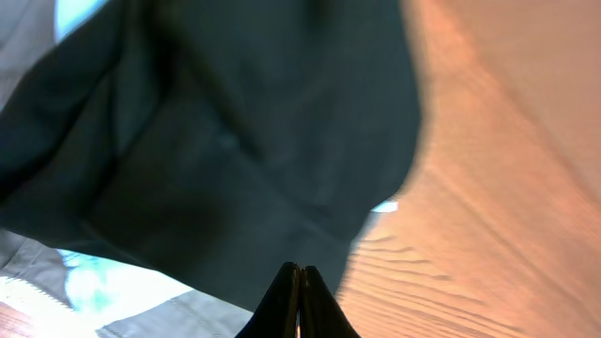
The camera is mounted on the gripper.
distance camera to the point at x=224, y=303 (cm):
21.8
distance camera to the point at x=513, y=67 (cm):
37.3
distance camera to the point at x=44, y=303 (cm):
18.8
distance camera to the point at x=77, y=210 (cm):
17.6
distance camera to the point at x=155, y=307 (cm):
20.4
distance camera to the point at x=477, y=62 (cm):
38.0
